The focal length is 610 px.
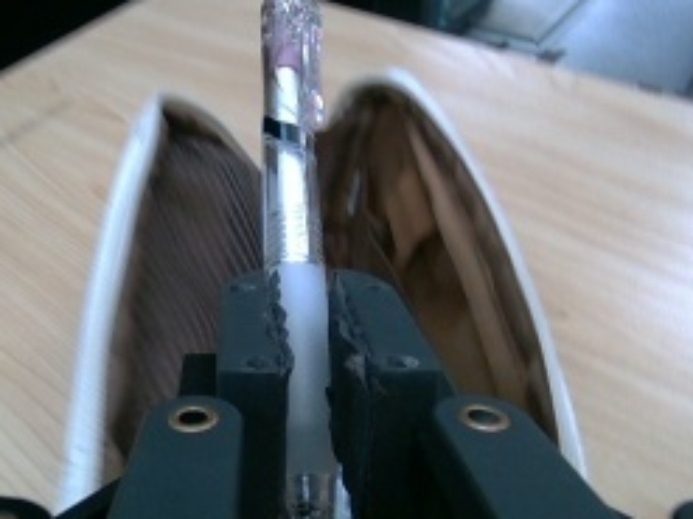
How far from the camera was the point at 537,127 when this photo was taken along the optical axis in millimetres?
364

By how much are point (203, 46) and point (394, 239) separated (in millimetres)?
307

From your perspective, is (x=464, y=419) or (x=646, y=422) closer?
(x=464, y=419)

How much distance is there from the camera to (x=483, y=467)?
63 millimetres

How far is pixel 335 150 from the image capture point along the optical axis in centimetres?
23.5

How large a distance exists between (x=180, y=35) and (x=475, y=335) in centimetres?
38.1

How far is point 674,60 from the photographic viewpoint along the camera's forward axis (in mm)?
1628

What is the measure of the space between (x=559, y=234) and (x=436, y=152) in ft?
0.485

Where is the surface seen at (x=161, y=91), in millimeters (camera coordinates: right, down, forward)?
(-124, -113, 398)

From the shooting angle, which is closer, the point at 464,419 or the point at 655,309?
the point at 464,419

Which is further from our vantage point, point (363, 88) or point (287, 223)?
point (363, 88)

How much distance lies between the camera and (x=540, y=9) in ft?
5.962

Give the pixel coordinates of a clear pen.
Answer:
[290, 161]

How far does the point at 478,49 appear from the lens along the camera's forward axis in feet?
1.393

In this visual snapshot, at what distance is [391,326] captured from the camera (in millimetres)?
86

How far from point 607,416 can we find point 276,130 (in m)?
0.178

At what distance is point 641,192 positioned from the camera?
12.87 inches

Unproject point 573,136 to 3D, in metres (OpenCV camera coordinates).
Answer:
(0.122, -0.067, 0.358)
